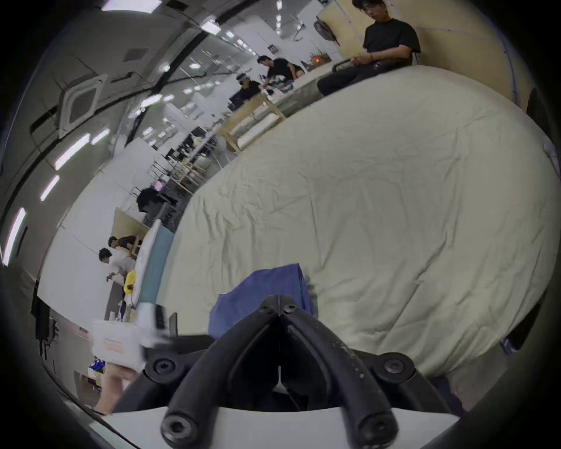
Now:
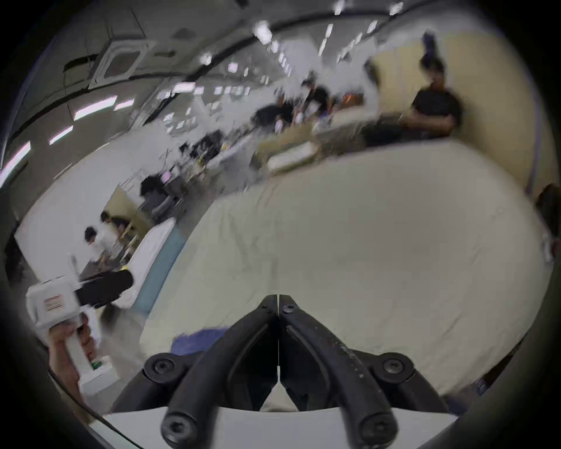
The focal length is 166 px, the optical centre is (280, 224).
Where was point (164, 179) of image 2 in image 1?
[157, 188]
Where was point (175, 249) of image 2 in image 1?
[167, 246]
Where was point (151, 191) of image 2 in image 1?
[148, 203]
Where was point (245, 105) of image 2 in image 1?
[219, 97]
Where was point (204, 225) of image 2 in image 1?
[187, 217]
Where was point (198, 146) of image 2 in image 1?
[181, 148]
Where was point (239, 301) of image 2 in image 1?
[205, 273]
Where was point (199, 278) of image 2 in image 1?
[182, 263]
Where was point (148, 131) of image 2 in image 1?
[131, 151]
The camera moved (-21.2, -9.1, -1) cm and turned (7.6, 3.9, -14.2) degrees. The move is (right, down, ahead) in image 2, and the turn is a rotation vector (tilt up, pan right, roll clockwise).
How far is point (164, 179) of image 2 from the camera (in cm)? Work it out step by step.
In image 1: (157, 188)
Lens distortion: too large to triangulate
Depth ≈ 319.9 cm
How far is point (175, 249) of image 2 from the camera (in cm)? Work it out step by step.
In image 1: (167, 246)
Lens distortion: too large to triangulate
Depth ≈ 90.3 cm
